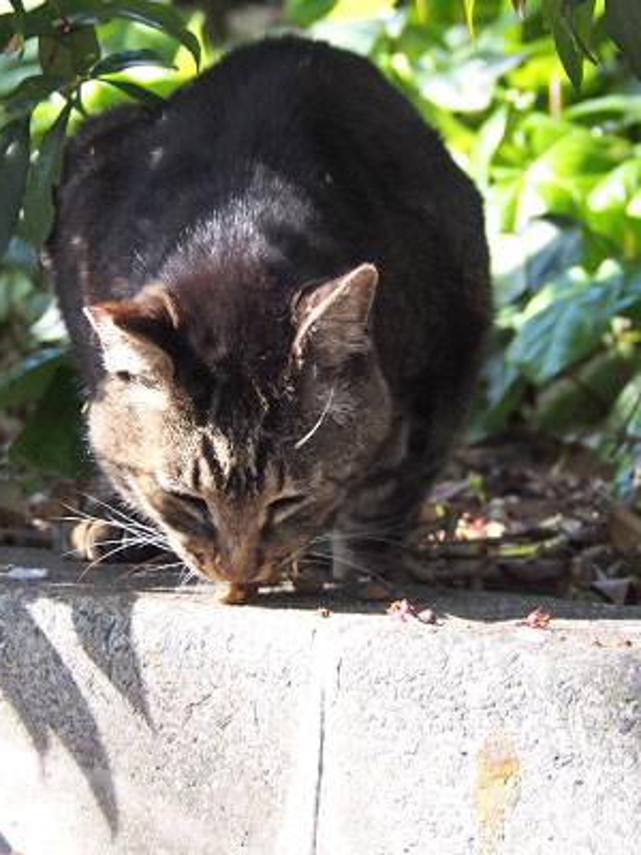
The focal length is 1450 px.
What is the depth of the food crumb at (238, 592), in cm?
230.1
